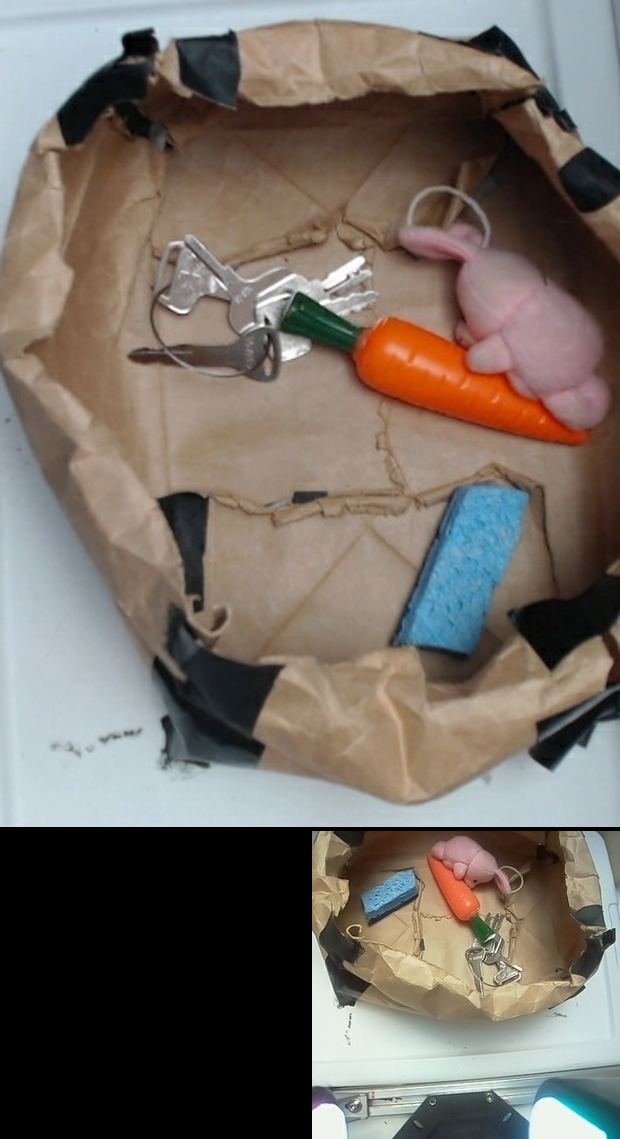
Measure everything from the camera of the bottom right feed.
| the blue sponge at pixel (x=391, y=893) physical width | 3.3 cm. |
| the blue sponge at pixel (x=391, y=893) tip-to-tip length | 7.0 cm. |
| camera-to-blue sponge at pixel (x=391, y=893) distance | 28.7 cm. |
